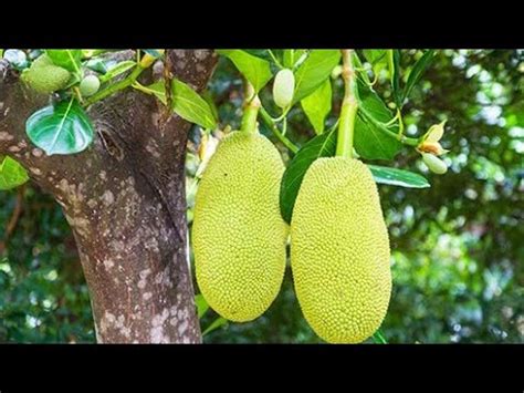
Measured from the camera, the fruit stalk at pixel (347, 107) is 8.9 ft away.
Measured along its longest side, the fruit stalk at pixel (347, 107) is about 0.7 ft.
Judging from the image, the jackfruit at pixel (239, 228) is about 1.2 ft long.
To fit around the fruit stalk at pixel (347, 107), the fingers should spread 0.1 ft.
